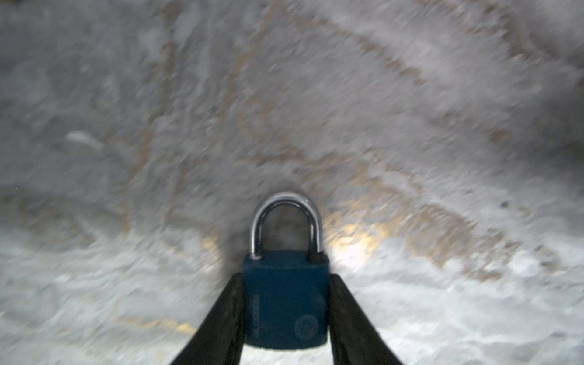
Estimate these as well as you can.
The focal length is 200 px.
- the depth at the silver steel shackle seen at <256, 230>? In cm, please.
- 9.2 cm.
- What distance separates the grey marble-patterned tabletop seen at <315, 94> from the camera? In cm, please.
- 9.1 cm.
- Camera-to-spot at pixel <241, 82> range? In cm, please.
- 8.9 cm.
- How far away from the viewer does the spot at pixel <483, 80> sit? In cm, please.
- 9.5 cm.
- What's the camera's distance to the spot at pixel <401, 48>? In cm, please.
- 9.1 cm.
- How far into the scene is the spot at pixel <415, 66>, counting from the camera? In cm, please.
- 9.2 cm.
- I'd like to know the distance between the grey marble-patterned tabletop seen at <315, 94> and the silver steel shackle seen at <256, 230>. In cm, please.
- 6.3 cm.
